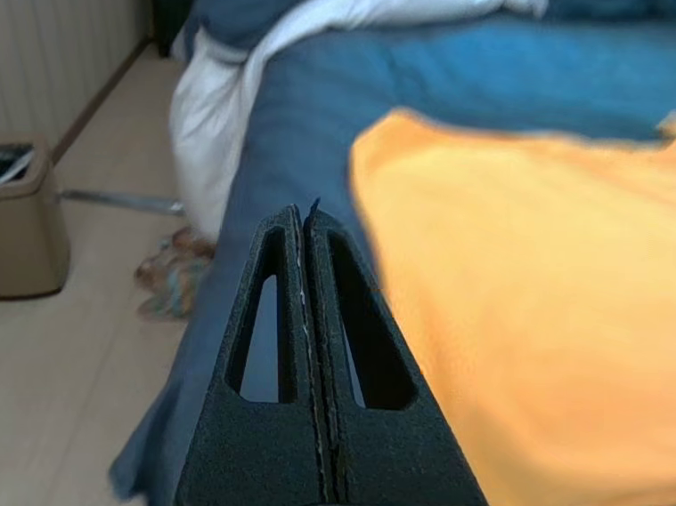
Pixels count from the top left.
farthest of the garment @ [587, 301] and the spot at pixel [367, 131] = spot at pixel [367, 131]
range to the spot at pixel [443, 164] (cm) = 60
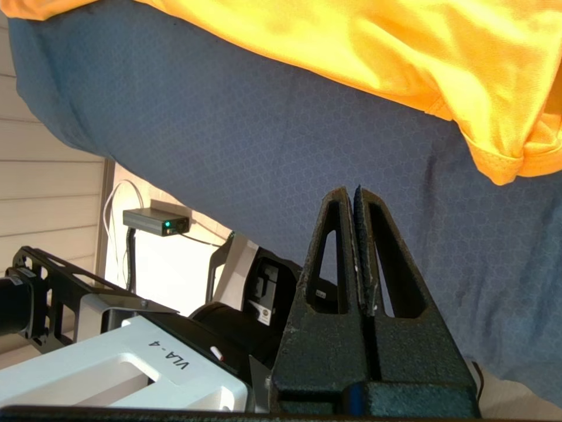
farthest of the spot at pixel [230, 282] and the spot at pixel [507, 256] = spot at pixel [230, 282]
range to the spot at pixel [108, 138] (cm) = 44
